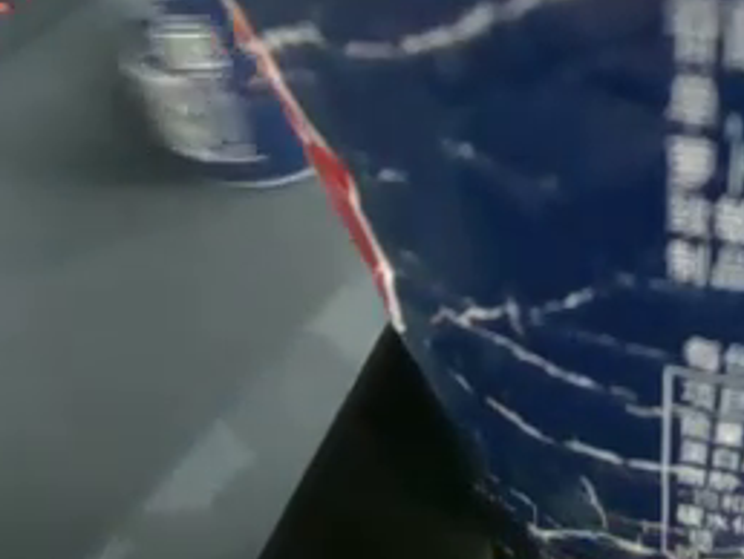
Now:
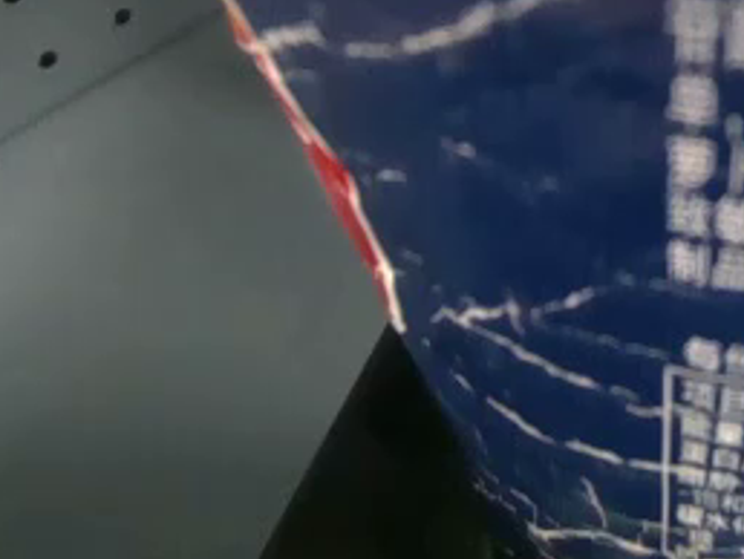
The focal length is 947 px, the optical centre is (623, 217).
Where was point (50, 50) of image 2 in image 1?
out of view
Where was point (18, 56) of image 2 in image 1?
out of view
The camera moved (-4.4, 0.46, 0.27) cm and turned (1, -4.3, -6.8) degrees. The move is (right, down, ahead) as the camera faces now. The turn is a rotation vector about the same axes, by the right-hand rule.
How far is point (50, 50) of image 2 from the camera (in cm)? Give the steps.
Match in image 1: out of view, so can't triangulate
Estimated depth: about 26.5 cm
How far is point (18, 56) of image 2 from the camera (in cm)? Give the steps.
Match in image 1: out of view, so can't triangulate
Estimated depth: about 25.9 cm
